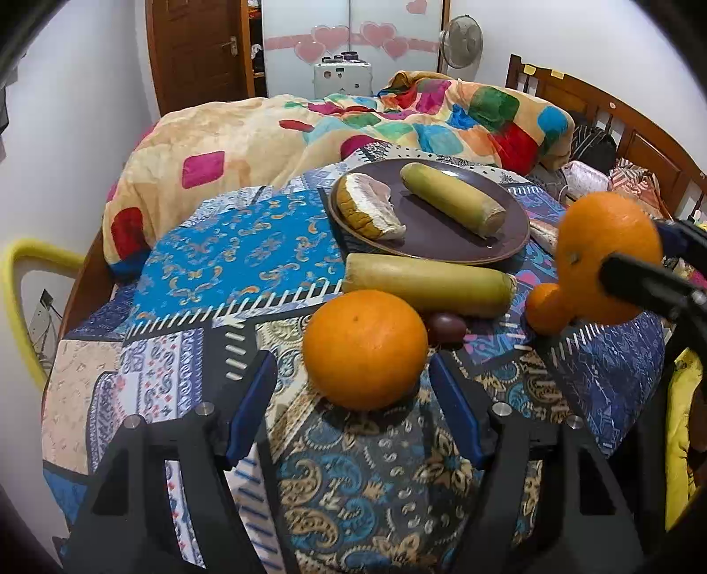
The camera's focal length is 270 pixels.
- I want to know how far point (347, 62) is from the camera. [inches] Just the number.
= 49.5
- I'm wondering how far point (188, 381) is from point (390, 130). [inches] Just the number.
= 23.0
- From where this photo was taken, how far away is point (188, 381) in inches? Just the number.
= 5.5
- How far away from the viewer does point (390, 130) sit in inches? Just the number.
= 20.7
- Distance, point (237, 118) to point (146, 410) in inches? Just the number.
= 28.6
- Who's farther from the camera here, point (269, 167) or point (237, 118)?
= point (237, 118)
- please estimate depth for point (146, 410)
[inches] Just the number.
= 4.8
